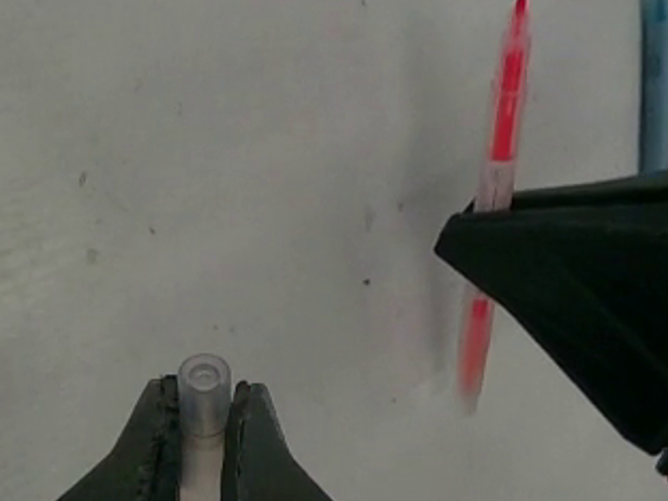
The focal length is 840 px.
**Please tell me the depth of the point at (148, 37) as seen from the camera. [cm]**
19.6 centimetres

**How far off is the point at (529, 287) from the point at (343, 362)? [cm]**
6.7 centimetres

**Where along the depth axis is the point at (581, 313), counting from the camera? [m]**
0.225 metres

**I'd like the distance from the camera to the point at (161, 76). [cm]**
20.0 centimetres

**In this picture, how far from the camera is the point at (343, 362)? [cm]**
26.8 centimetres

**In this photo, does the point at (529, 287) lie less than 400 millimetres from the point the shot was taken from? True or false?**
true

